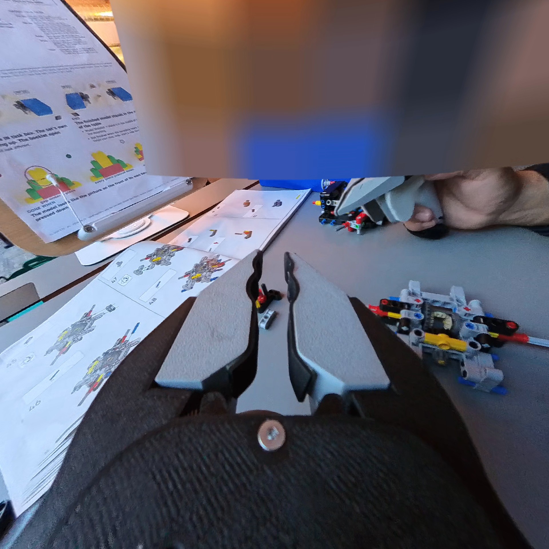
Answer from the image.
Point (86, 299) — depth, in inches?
approx. 12.2 inches
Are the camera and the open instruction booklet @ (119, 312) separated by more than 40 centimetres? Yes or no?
no
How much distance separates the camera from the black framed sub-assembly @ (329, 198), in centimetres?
approx. 34.8 centimetres
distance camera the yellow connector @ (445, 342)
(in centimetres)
approx. 15.9 centimetres
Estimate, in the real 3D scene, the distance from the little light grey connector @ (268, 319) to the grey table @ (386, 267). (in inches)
approx. 5.9 inches
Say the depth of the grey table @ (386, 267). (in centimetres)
approx. 26.4 centimetres
